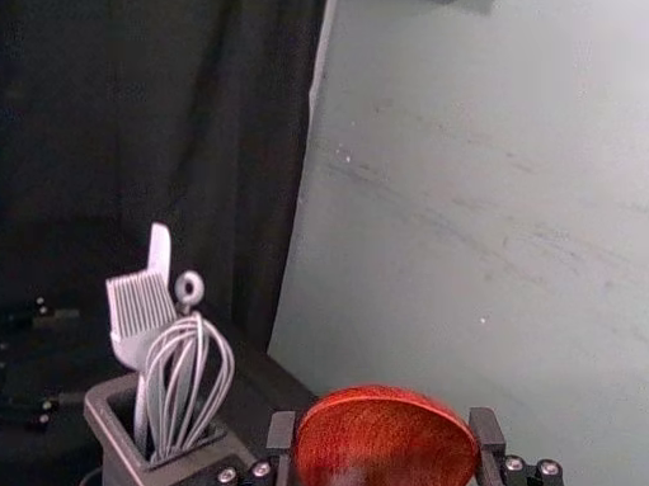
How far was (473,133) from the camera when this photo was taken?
0.702 metres

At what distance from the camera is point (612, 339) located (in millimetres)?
623

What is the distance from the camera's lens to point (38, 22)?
67.4cm

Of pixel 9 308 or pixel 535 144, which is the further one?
pixel 535 144

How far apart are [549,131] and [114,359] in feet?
1.953

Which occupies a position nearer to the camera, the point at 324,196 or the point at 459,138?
the point at 459,138

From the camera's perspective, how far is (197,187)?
90.3 cm

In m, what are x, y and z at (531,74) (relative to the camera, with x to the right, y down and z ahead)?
(0.268, -0.219, 0.633)

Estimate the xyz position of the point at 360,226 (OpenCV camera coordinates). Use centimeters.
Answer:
(6.3, -2.9, 87.4)

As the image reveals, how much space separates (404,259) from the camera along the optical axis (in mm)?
823

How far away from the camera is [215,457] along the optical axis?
283 mm

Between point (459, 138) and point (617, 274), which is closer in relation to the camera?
point (617, 274)

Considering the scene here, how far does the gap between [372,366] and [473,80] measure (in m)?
0.521

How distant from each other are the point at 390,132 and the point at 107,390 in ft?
1.980

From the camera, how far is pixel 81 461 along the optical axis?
0.444 m

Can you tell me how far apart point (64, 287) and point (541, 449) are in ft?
2.328

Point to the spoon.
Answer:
(384,457)

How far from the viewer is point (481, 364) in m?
0.760
